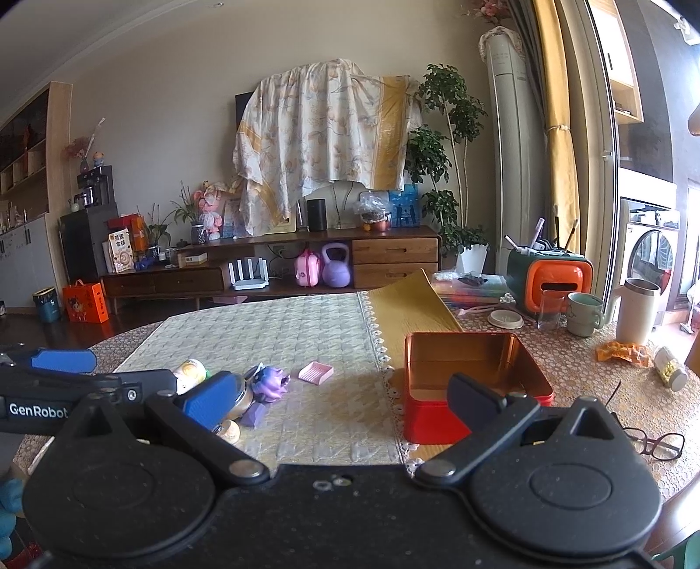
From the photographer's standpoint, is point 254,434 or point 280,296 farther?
point 280,296

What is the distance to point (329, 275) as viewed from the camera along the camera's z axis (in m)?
1.944

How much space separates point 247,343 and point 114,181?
2.547m

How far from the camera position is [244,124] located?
71.48 inches

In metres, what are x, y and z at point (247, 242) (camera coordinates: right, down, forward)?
(-0.606, -0.359, 1.974)

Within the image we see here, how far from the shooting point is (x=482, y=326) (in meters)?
0.643

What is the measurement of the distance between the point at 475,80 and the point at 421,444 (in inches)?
85.89

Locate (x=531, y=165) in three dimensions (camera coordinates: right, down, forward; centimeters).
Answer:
(104.8, -75.1, 150.0)

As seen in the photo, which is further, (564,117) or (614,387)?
(564,117)

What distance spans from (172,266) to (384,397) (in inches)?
80.57

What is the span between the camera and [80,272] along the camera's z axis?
2.068 m

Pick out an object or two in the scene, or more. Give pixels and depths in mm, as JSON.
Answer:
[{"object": "red tin box", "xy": [433, 422], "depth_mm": 336}]

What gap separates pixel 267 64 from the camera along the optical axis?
1.767 meters

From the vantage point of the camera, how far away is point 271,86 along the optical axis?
1.776m

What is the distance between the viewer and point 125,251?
83.38 inches

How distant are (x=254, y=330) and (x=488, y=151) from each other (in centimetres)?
179.3

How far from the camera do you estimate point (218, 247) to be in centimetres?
200.5
